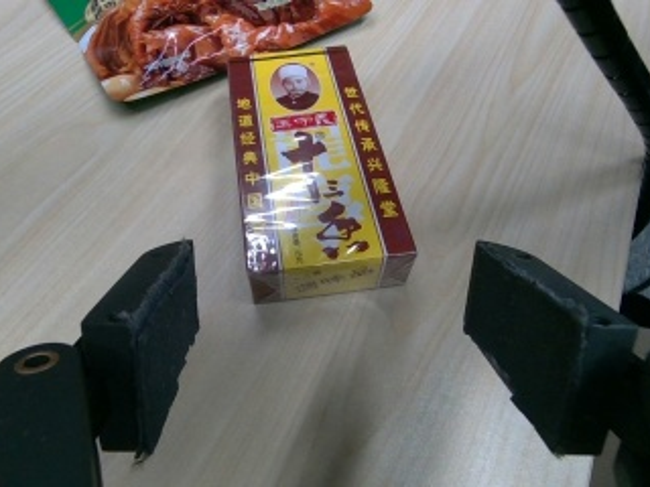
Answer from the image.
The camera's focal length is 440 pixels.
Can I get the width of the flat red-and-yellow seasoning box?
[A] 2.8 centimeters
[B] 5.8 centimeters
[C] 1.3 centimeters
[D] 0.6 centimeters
[B] 5.8 centimeters
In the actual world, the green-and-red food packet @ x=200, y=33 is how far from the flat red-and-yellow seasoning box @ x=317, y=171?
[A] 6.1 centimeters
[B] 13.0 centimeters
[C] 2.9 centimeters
[B] 13.0 centimeters
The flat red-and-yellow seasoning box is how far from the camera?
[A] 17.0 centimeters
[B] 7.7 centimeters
[A] 17.0 centimeters
